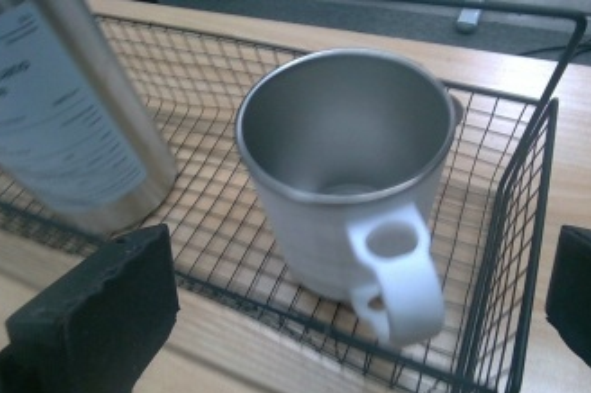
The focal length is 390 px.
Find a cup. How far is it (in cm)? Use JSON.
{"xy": [348, 118], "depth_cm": 20.8}
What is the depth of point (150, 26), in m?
0.251
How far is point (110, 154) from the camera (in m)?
0.215
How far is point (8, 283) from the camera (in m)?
0.243
